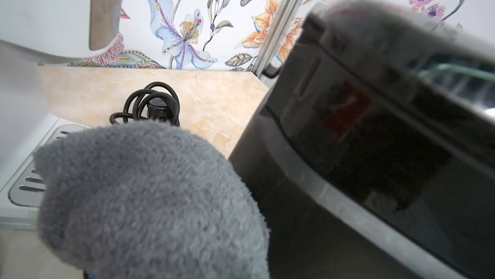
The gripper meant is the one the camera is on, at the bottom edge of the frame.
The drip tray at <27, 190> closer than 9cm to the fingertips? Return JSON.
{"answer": false}

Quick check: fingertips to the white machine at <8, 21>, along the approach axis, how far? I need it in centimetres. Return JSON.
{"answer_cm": 5.8}

